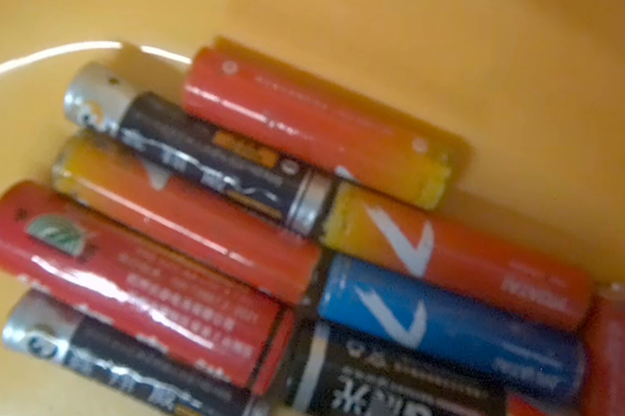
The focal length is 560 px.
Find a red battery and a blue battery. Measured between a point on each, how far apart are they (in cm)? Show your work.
Red battery: pixel (214, 324), depth ≈ 8.6 cm
Blue battery: pixel (382, 303), depth ≈ 8.7 cm
Offset across the image ≈ 2.6 cm
Depth offset = 8.7 - 8.6 = 0.1 cm
Distance = sqrt(offset across the image^2 + depth offset^2) = sqrt(2.6^2 + 0.1^2) = 2.6 cm
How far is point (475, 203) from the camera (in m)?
0.095
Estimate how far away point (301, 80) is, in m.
0.090
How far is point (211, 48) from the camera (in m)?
0.088
